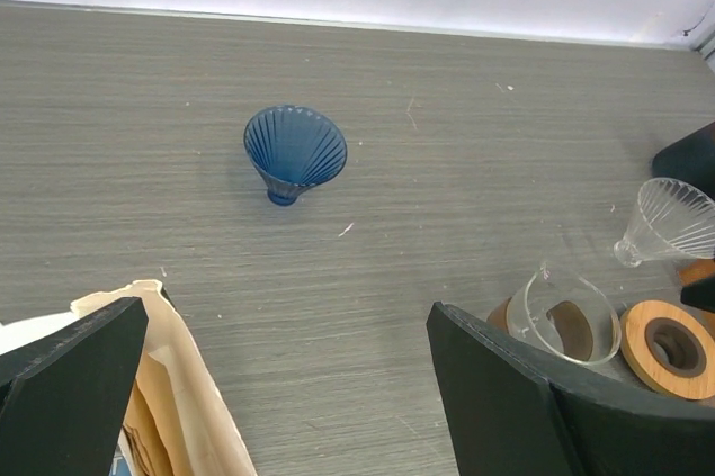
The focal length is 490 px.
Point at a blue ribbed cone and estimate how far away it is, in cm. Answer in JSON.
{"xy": [296, 146], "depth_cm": 47.7}
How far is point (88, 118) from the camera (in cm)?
51.6
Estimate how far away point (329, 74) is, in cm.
61.3
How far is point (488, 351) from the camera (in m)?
0.105
